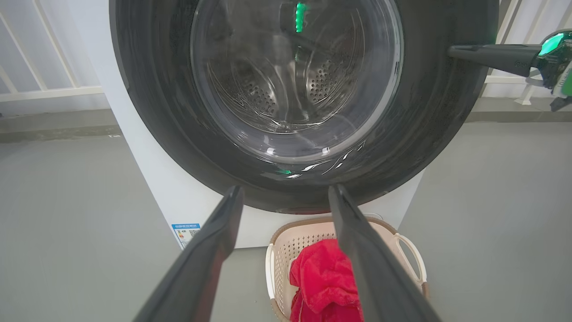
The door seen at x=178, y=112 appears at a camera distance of 354 millimeters.
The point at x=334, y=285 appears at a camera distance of 423 millimeters.
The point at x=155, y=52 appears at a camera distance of 298 millimeters.
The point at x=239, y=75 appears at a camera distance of 387 millimeters.
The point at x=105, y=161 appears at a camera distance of 1064 millimeters.
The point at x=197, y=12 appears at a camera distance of 293 millimeters.
